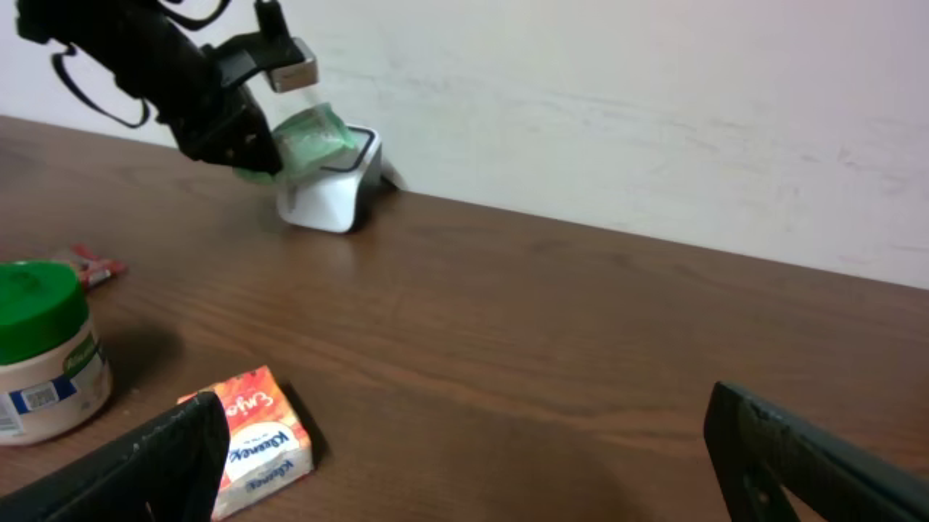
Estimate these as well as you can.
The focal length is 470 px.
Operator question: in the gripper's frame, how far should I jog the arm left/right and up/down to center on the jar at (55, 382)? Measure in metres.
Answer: The sideways and vertical offset from the gripper's axis to the jar at (55, 382) is 0.213 metres to the left and 0.089 metres down.
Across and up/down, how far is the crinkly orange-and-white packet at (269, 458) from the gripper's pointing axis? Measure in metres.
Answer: To line the gripper up with the crinkly orange-and-white packet at (269, 458) in its own frame, it should move 0.097 metres to the left and 0.119 metres down.
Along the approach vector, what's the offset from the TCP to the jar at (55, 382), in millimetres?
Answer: 122 millimetres in the pointing direction.
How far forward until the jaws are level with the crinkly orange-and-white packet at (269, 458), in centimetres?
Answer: The crinkly orange-and-white packet at (269, 458) is 10.0 centimetres ahead.
